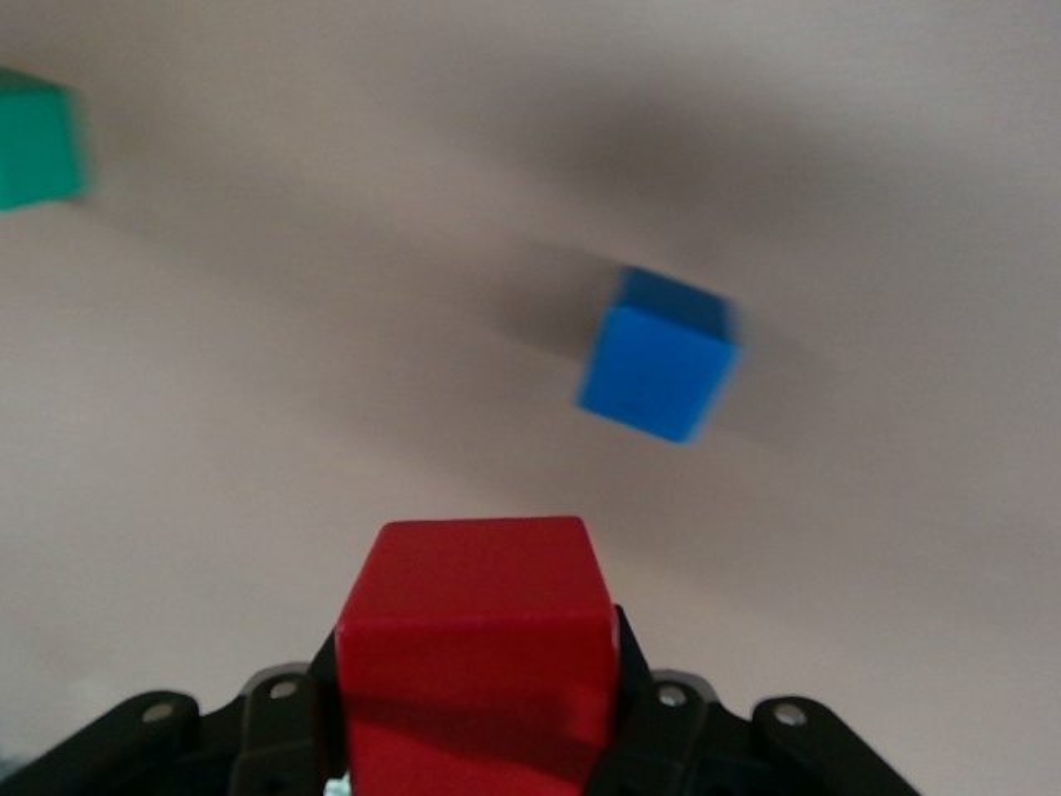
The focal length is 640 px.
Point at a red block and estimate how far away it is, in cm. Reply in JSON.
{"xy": [473, 655], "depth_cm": 11.9}
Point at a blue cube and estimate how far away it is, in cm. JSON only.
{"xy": [658, 357], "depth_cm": 24.7}
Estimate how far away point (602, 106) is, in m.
0.252
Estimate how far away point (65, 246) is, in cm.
34.3
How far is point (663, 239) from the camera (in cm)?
27.2
